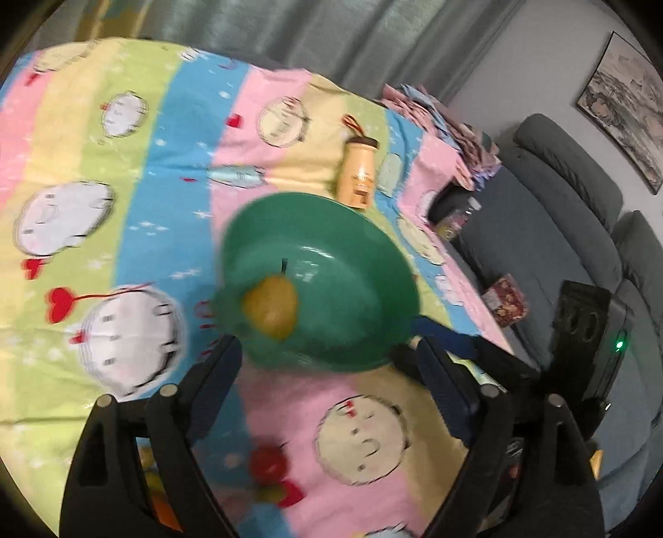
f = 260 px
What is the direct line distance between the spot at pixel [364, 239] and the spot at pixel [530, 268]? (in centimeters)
roughly 60.7cm
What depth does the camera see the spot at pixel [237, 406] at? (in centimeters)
roughly 18.2cm
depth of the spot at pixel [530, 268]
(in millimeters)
roughly 587mm
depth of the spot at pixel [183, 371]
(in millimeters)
roughly 178mm
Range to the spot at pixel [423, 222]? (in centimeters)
roughly 69.9cm
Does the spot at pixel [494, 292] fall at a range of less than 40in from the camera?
yes
